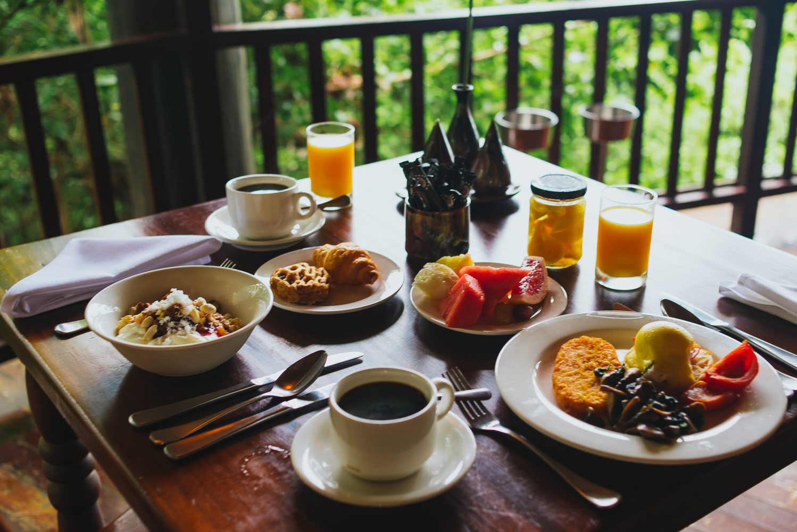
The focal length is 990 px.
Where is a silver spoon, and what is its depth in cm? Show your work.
Location: (279, 391)
Endpoints: (153, 442), (325, 362)
Size in pixels = sqrt((325 - 153)^2 + (442 - 362)^2) = 190 px
Physical size ≈ 16.7 cm
Depth = focal length * physical size / size in pixels = 990 * 16.7 / 190 = 87.0 cm
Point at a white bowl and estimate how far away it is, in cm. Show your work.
Location: (194, 285)
Endpoints: (89, 325), (273, 302)
Size in pixels = sqrt((273 - 89)^2 + (325 - 302)^2) = 185 px
Physical size ≈ 17.3 cm
Depth = focal length * physical size / size in pixels = 990 * 17.3 / 185 = 92.6 cm
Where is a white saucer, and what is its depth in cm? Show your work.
Location: (382, 493)
Endpoints: (294, 467), (473, 463)
Size in pixels = sqrt((473 - 294)^2 + (467 - 463)^2) = 179 px
Physical size ≈ 13.4 cm
Depth = focal length * physical size / size in pixels = 990 * 13.4 / 179 = 74.1 cm
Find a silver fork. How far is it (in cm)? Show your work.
Location: (494, 426)
Endpoints: (443, 375), (614, 506)
Size in pixels = sqrt((614 - 443)^2 + (506 - 375)^2) = 215 px
Physical size ≈ 17.6 cm
Depth = focal length * physical size / size in pixels = 990 * 17.6 / 215 = 81.0 cm
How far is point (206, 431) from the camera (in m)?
0.82
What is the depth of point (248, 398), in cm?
87.0
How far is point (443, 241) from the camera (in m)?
1.10
